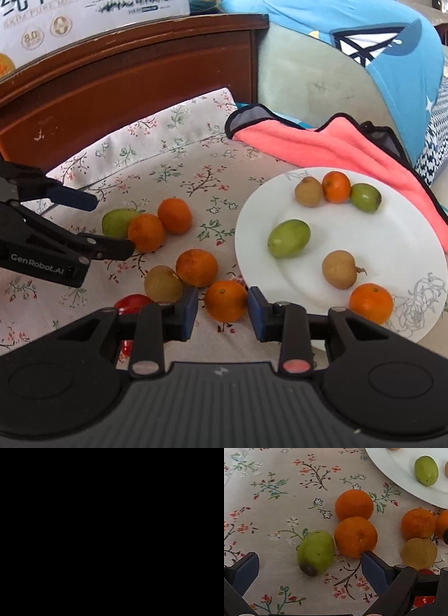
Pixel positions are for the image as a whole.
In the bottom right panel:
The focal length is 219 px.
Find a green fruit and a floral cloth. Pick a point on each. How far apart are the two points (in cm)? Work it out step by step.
Green fruit: at (315, 552), depth ≈ 15.3 cm
Floral cloth: at (264, 488), depth ≈ 22.8 cm
Difference across the image ≈ 7.4 cm
Depth difference = 22.8 - 15.3 = 7.5 cm
Straight-line distance = √(difference across the image² + depth difference²) = √(7.4² + 7.5²) = 10.5 cm
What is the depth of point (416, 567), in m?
0.154
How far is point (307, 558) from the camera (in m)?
0.151
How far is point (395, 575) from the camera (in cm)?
10.1
